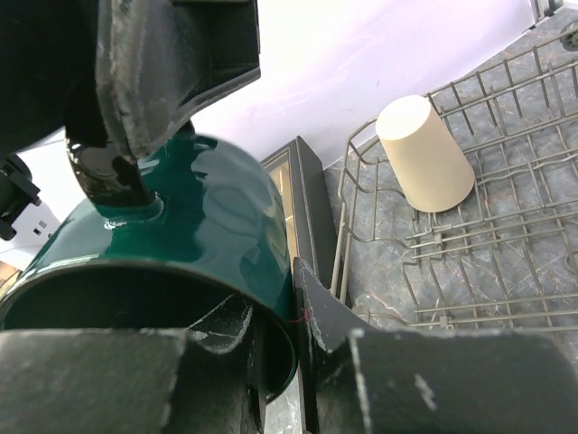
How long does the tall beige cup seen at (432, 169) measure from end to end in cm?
14.5
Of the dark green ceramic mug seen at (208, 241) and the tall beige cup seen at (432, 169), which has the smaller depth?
dark green ceramic mug
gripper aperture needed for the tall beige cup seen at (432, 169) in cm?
7.1
